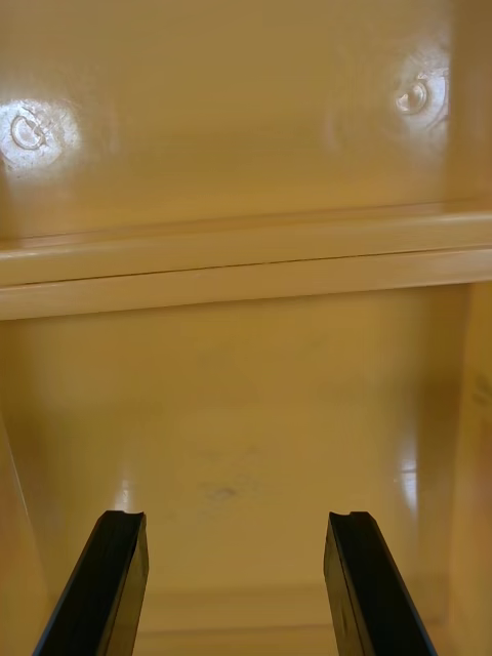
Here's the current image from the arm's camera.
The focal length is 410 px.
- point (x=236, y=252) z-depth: 17.3 cm
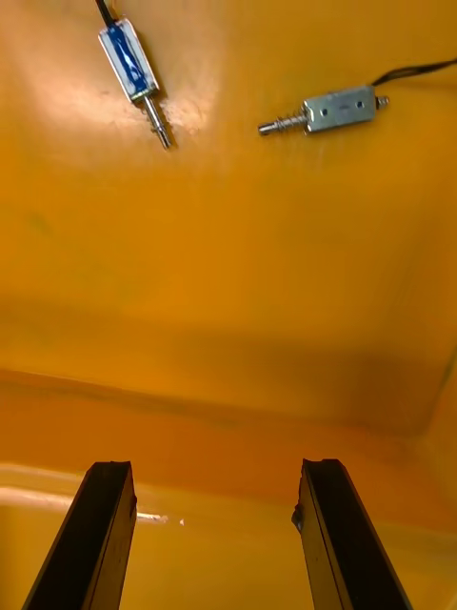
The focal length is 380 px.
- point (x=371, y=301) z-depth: 21.1 cm
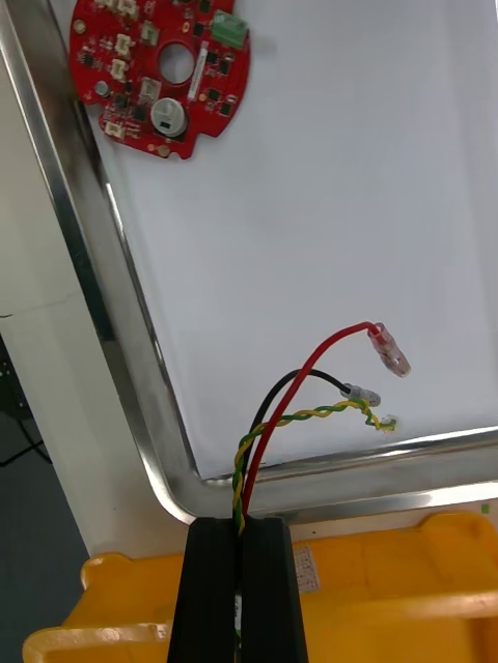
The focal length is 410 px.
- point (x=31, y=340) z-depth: 26.8 cm
